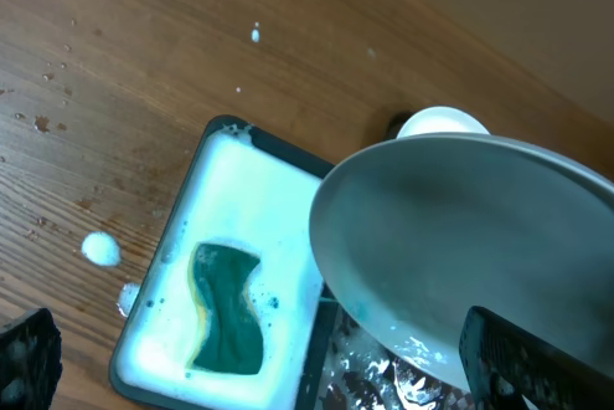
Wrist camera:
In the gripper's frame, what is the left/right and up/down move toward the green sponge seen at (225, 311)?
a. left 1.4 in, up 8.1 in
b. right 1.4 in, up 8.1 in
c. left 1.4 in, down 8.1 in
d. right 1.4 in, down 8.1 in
c
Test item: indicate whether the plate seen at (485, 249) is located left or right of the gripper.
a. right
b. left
a
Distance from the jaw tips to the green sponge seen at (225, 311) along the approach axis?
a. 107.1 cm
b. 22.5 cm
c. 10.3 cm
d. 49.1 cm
b
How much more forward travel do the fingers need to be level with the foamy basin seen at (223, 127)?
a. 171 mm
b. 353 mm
b
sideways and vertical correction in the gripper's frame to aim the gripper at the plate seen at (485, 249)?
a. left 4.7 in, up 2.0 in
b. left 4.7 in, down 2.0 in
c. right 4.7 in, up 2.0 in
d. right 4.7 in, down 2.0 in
d
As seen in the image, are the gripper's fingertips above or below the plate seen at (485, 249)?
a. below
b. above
a
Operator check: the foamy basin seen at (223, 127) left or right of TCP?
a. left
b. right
a
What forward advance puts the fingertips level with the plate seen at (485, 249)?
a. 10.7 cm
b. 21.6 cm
a
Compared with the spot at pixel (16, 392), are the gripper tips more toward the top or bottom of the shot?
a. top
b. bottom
a
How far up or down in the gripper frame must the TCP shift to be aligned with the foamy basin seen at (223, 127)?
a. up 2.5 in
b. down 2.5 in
b
